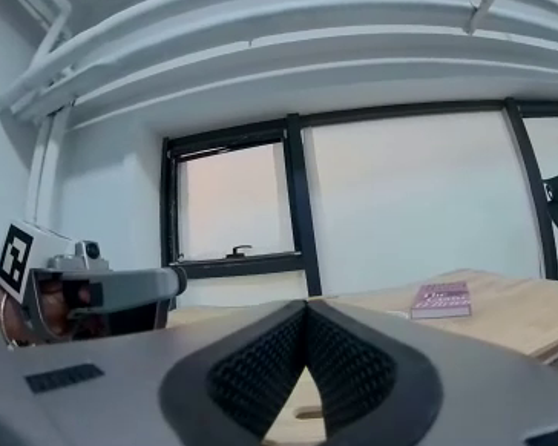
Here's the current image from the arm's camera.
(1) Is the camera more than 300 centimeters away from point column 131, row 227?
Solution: Nope
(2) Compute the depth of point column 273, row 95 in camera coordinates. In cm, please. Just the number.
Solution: 116.7
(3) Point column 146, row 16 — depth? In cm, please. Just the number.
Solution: 72.7
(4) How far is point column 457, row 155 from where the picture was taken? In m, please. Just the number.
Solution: 1.249
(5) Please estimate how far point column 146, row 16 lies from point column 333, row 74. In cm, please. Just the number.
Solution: 99.4
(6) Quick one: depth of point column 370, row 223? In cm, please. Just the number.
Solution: 134.1
